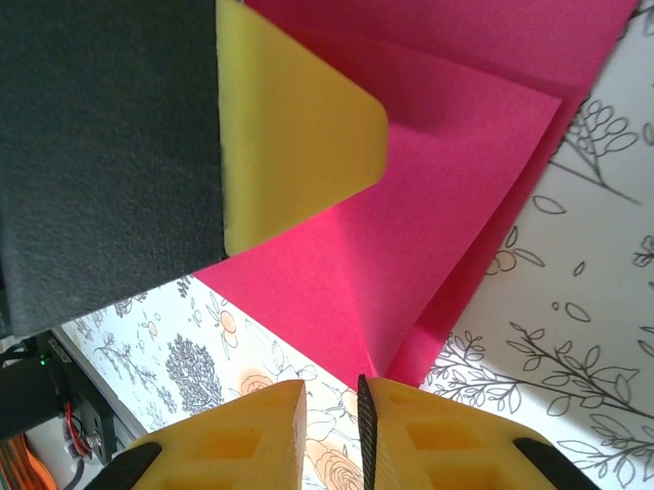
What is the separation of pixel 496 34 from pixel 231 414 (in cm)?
9.0

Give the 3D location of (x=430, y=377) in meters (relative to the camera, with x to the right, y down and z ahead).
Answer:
(0.028, 0.037, 0.112)

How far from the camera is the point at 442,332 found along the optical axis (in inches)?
4.15

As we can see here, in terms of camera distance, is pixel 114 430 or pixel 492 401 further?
pixel 114 430

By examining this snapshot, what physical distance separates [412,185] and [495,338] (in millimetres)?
43

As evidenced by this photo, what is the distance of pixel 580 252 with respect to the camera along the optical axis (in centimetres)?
8.1

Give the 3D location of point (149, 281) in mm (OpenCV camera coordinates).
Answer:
(-26, 5, 57)

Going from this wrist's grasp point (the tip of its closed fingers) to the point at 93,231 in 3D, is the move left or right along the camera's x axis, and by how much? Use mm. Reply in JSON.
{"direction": "left", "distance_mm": 33}

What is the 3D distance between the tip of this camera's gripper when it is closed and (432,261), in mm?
41

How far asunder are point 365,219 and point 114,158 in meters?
0.071

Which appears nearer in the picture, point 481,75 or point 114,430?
point 481,75

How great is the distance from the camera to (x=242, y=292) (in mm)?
160

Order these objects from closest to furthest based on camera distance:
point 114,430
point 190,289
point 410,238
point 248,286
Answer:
point 410,238
point 248,286
point 190,289
point 114,430

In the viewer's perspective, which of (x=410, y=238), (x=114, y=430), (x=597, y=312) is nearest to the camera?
(x=597, y=312)

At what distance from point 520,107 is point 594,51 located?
0.048 ft

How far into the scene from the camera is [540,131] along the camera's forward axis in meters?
0.079

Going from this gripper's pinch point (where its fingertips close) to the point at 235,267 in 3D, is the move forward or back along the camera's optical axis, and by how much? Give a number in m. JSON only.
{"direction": "forward", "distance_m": 0.066}

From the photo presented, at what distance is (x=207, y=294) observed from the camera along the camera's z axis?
18.0cm

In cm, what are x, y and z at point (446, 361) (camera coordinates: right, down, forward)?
(3.1, 3.2, 10.8)

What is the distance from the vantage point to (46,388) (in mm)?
361

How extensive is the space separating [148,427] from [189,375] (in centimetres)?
10.2

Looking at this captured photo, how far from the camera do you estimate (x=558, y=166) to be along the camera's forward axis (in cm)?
7.9

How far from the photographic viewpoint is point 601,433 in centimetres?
8.7

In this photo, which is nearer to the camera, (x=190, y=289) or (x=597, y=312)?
(x=597, y=312)

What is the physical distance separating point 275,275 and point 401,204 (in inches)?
2.36

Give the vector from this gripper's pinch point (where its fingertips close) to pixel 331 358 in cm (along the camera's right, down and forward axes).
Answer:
(-0.1, 0.3, 4.3)

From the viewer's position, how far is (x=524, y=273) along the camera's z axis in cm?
8.9
